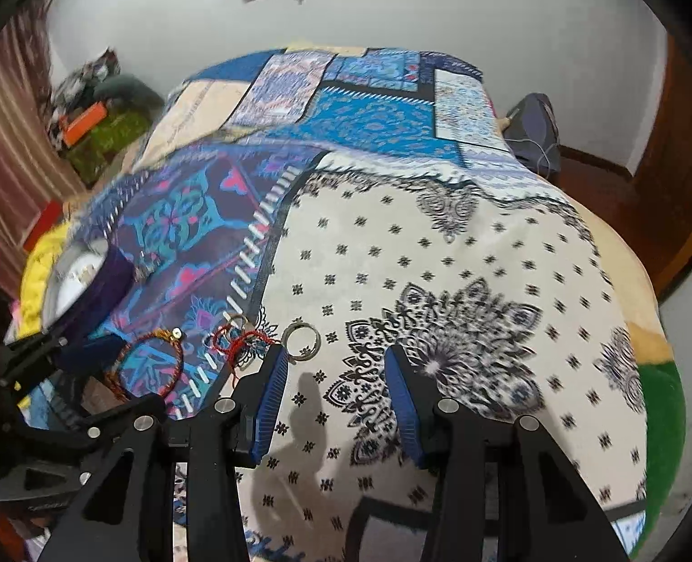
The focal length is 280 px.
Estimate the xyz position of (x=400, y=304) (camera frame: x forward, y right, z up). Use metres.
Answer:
(0.155, 0.031, -0.013)

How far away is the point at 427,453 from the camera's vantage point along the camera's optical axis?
6.2 cm

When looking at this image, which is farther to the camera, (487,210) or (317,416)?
(487,210)

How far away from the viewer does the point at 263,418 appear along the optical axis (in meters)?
0.07

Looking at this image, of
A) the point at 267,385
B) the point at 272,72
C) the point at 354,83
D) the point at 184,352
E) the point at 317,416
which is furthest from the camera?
the point at 272,72

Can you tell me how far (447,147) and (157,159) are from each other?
39.0 cm

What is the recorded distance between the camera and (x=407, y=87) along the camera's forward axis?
44.5cm

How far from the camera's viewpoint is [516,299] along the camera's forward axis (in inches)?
4.39

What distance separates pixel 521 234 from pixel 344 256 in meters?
0.11

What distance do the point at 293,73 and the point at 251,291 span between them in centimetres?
56.8

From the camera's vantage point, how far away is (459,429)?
0.210 feet

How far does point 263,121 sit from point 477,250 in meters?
0.44

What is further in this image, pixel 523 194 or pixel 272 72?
pixel 272 72

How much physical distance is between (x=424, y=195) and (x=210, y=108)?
542 millimetres

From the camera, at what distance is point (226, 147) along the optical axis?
0.26 m

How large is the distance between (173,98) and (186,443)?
2.404 ft

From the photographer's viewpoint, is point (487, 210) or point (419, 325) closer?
point (419, 325)

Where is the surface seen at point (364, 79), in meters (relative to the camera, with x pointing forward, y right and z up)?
(0.459, 0.043, 0.407)

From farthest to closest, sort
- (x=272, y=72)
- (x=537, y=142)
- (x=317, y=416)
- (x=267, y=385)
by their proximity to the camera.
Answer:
(x=537, y=142), (x=272, y=72), (x=317, y=416), (x=267, y=385)

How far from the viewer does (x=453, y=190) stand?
18.8cm

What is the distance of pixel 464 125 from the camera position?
392mm

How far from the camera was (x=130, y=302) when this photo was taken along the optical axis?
168 millimetres

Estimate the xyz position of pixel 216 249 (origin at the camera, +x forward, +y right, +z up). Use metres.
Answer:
(0.177, -0.088, 0.022)
